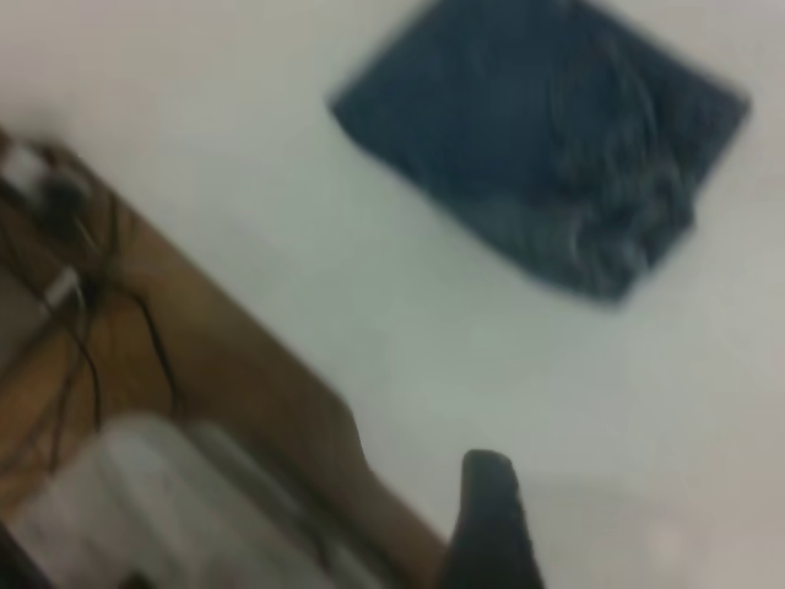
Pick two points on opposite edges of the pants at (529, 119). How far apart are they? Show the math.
Real span ≈ 25.0 cm
Endpoints: (396, 39), (694, 218)
Span in the image = sqrt((694 - 396)^2 + (218 - 39)^2) = 348 px
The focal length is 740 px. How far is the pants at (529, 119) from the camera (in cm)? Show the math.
Distance = focal length * real span / span in the image = 740 * 25.0 / 348 = 53.2 cm
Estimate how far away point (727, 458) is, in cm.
48.2
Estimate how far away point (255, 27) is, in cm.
59.4
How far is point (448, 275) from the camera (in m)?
0.527
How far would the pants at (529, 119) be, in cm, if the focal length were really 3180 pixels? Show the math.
Distance = focal length * real span / span in the image = 3180 * 25.0 / 348 = 228.4 cm
